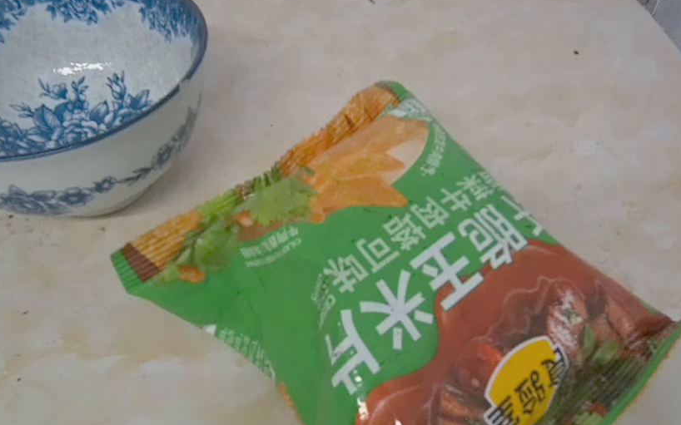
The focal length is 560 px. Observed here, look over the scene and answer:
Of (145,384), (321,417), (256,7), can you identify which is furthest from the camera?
(256,7)

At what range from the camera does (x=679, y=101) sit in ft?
0.93

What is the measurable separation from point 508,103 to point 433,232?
156 mm

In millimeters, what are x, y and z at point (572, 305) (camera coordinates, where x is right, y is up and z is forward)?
(63, -24, 148)

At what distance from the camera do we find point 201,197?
0.24 metres

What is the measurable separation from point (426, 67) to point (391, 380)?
210 mm

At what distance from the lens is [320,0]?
0.36 metres

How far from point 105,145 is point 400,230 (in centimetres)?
10.1

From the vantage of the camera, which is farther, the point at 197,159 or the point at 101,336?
the point at 197,159

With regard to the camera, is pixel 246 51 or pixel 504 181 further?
pixel 246 51

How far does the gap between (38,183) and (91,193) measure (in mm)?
16

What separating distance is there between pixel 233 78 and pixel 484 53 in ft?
0.44

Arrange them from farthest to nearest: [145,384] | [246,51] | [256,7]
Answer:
[256,7], [246,51], [145,384]

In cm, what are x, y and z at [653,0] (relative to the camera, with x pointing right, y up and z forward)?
(21.0, 13.0, 39.1)

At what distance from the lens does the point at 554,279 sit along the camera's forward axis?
149 millimetres

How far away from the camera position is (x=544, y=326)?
142 mm

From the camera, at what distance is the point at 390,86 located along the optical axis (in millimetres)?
215

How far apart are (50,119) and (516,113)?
0.21m

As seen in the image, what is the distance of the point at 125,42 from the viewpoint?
0.864 feet

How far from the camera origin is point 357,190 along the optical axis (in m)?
0.16

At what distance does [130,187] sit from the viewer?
209 mm

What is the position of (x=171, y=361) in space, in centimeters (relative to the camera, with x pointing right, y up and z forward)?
(-5.7, -4.8, 18.8)

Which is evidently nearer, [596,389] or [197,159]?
[596,389]
